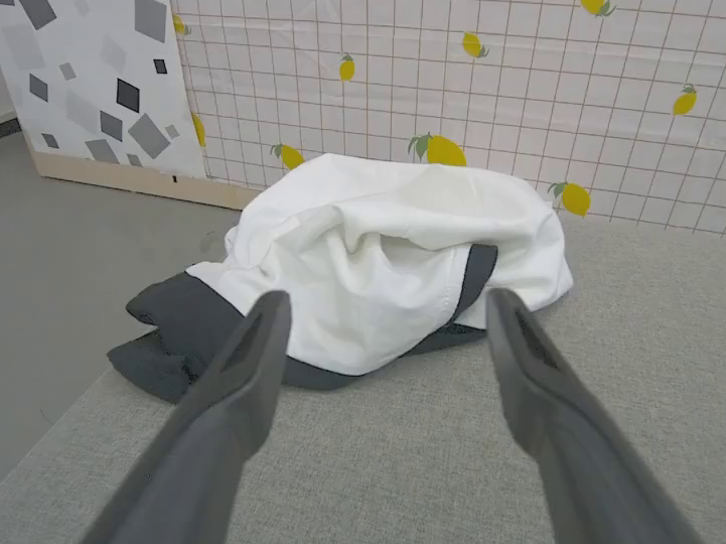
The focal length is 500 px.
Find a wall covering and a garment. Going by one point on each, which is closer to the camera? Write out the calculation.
Wall covering: pixel (654, 68), depth ≈ 80.4 cm
Garment: pixel (357, 234), depth ≈ 28.8 cm
Comparison: 28.8 < 80.4
Closer to the camera: garment
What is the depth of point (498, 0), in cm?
82.1
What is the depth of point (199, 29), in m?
1.009
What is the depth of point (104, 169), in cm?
131.1
